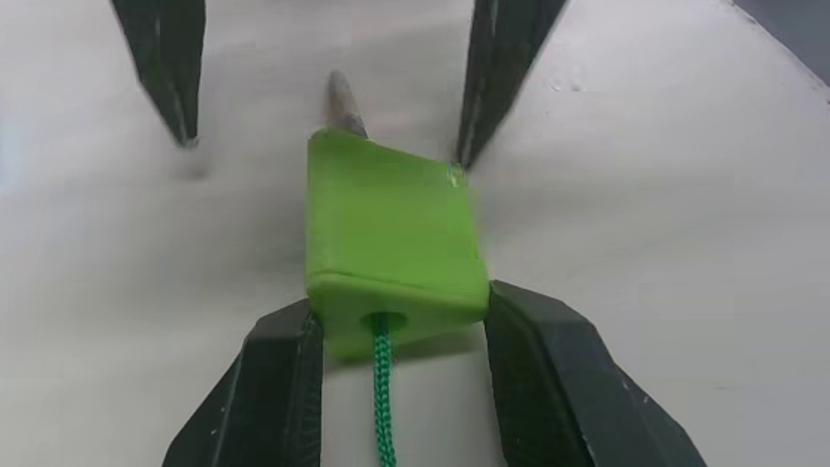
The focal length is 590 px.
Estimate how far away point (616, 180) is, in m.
0.126
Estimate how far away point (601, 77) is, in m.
0.146
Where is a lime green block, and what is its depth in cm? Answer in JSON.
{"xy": [389, 229], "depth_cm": 9.6}
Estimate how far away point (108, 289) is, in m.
0.127
